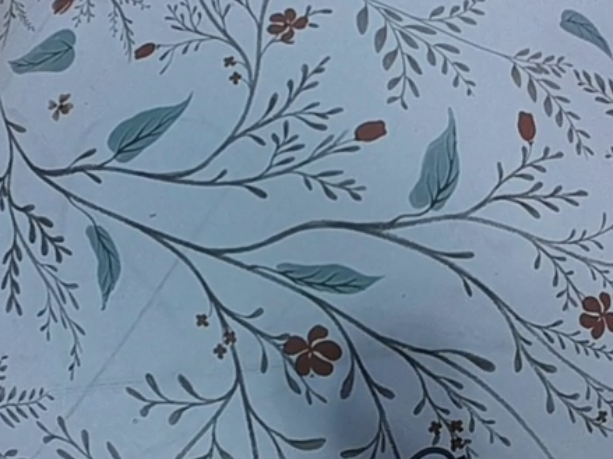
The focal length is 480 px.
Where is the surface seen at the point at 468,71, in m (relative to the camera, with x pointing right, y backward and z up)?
(0.052, -0.142, 0.051)

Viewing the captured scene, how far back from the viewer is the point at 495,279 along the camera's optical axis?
0.133m

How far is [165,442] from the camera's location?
0.137 meters

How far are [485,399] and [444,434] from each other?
16 millimetres

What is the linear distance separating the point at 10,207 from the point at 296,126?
109mm

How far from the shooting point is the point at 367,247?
13.8 centimetres

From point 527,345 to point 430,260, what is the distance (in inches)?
1.56

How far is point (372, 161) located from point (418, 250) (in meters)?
0.030

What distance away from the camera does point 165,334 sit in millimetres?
141

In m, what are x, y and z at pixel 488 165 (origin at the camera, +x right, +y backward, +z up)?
(0.055, -0.138, 0.020)

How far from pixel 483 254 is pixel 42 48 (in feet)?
0.588

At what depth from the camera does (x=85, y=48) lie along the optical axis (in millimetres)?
159

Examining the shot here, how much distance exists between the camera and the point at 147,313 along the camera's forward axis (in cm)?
14.3

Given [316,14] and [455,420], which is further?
[316,14]

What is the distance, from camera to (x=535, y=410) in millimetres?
126

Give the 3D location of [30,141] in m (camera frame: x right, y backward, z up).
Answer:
(-0.103, -0.156, 0.034)

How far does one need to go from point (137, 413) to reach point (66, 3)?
0.527ft

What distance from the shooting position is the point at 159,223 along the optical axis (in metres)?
0.146

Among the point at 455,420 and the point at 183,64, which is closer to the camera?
the point at 455,420

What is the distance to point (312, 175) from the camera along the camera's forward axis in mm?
143
